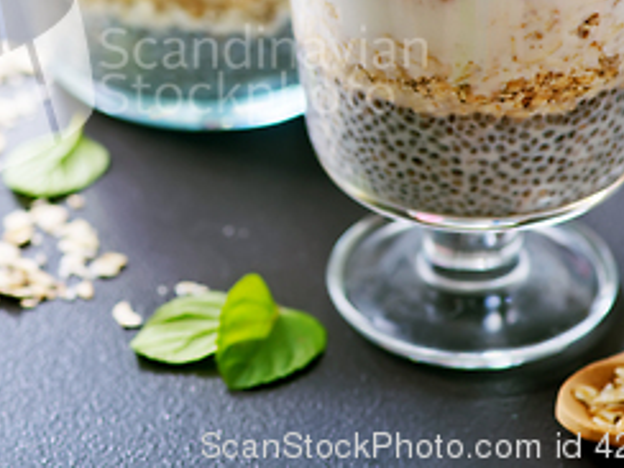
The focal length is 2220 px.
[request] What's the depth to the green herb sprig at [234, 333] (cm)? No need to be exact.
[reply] approx. 50 centimetres
